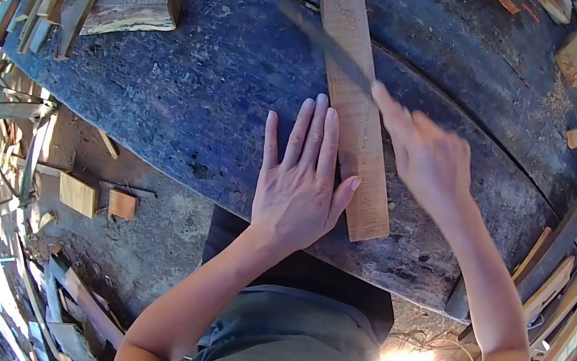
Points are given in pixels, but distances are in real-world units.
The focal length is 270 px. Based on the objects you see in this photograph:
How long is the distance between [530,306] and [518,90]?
383 mm

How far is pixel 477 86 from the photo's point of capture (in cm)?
28.1

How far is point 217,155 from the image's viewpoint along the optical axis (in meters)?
0.303

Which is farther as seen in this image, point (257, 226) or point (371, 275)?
point (371, 275)

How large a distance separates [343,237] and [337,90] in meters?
0.175

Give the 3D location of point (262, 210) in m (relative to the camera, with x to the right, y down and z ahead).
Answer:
(-0.028, 0.032, 0.286)

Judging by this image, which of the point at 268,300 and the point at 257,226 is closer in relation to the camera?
the point at 257,226

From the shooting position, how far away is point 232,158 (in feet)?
0.998

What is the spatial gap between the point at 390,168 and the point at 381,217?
0.061m

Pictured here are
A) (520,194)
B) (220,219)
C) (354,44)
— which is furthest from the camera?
(220,219)

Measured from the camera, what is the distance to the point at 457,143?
23.6 centimetres

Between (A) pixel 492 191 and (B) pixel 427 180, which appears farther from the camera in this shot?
(A) pixel 492 191

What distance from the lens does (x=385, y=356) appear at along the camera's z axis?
1.125 m

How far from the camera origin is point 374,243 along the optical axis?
1.038ft

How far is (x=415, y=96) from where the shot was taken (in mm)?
289

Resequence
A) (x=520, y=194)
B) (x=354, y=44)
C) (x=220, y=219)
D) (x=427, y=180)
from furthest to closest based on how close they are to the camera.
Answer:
(x=220, y=219), (x=520, y=194), (x=354, y=44), (x=427, y=180)

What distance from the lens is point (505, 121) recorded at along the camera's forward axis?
0.285m

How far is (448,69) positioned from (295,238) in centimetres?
28.9

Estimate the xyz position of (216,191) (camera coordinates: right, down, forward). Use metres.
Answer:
(-0.087, 0.012, 0.310)

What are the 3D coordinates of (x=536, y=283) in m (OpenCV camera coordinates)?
(0.432, 0.173, 0.285)

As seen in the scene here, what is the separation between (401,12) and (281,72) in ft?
0.575

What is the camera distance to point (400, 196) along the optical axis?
0.306 meters

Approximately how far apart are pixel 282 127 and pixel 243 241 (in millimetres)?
133
